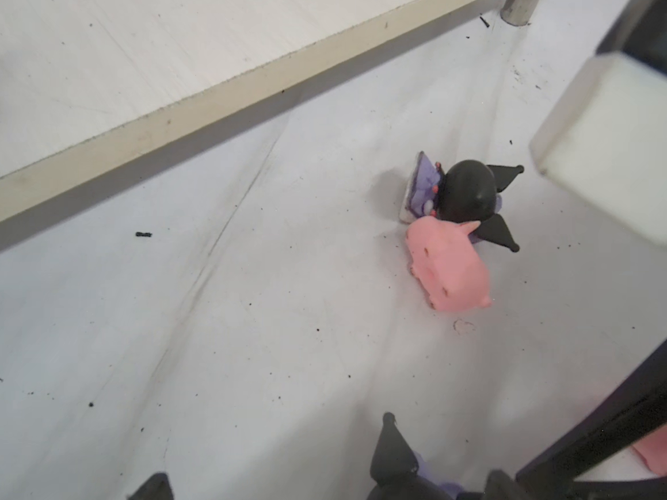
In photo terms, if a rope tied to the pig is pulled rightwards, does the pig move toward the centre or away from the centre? away from the centre
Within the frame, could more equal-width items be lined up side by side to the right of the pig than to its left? no
